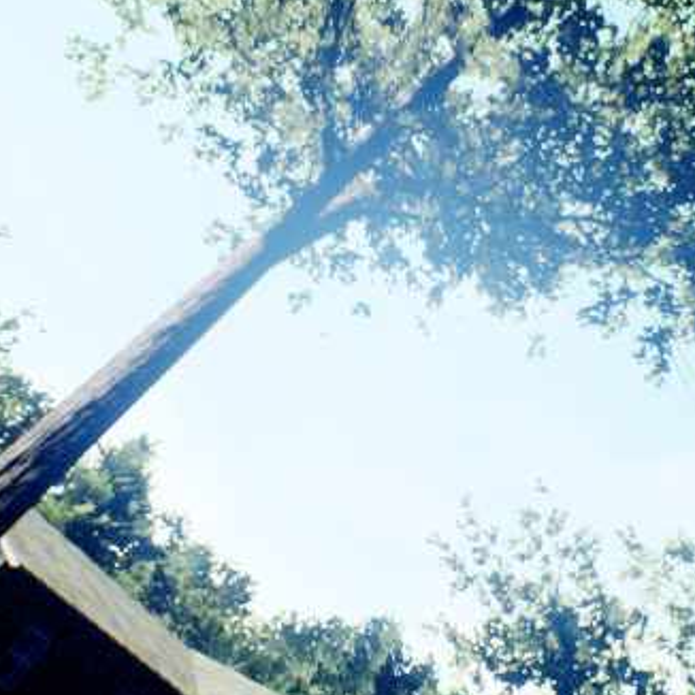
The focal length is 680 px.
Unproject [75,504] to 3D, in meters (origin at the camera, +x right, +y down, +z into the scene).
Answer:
(-25.23, 14.78, 65.31)

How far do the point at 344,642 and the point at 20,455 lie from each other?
240 ft

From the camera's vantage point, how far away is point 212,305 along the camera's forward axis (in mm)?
8790

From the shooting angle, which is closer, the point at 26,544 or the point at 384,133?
the point at 384,133

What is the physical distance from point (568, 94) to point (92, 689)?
21.8m

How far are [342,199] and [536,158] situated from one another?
6634mm

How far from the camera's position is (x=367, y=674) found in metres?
70.2

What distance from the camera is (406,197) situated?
20.2 m

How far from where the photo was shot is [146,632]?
83.9ft

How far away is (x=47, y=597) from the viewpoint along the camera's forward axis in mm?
20079

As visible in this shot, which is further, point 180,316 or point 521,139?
point 521,139

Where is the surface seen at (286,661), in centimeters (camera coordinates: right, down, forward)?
(-582, 3135, 6749)

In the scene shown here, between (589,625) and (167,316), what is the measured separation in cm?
3310

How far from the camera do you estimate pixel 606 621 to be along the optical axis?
31295 mm

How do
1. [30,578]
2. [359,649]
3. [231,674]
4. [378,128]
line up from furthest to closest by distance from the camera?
[359,649]
[231,674]
[30,578]
[378,128]

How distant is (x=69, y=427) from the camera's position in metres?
7.44

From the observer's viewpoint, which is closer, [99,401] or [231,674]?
[99,401]

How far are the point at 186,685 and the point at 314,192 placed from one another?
69.4 ft

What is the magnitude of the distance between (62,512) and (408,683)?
39791 millimetres

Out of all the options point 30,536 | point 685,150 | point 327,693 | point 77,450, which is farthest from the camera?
point 327,693

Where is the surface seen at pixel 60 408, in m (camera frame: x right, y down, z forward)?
(-3.07, 0.67, 7.57)

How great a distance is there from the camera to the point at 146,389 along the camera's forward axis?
8.10 metres

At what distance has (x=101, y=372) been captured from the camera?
7.92 meters
